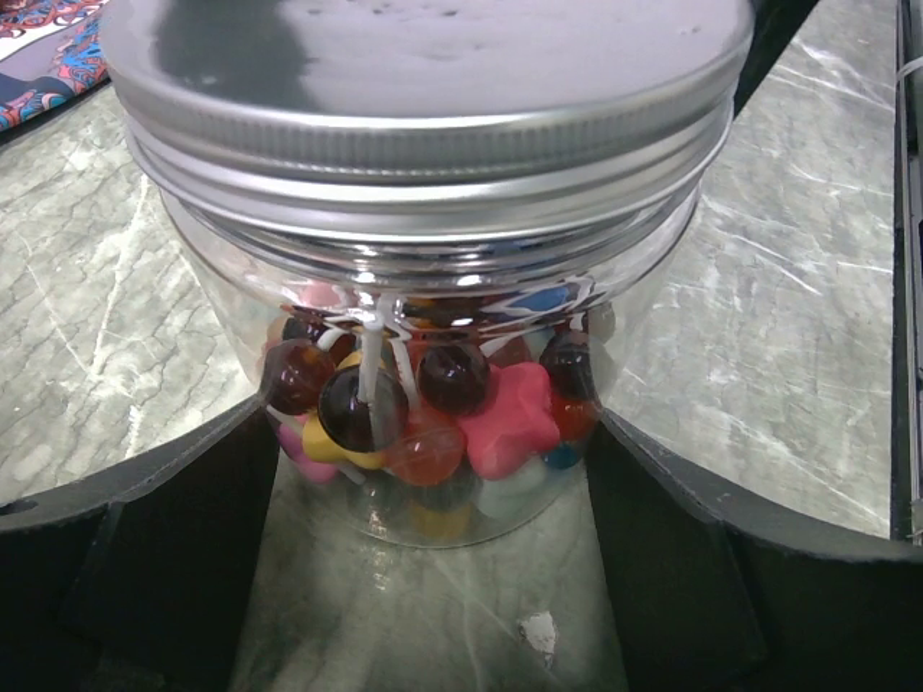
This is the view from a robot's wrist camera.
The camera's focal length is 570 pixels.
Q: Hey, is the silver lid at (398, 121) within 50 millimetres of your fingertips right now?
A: No.
